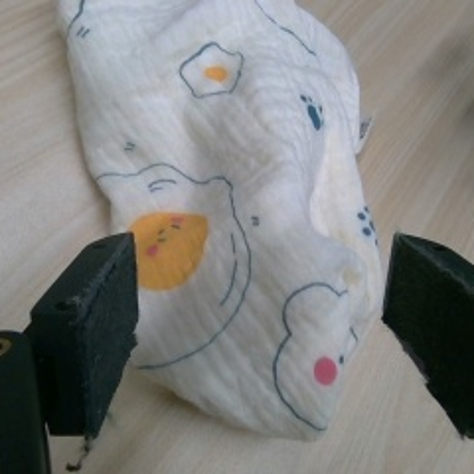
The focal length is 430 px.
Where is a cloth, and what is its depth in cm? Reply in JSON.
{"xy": [218, 83], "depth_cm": 17.5}
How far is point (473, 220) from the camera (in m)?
0.243
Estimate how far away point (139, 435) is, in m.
0.145
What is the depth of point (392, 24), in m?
0.289
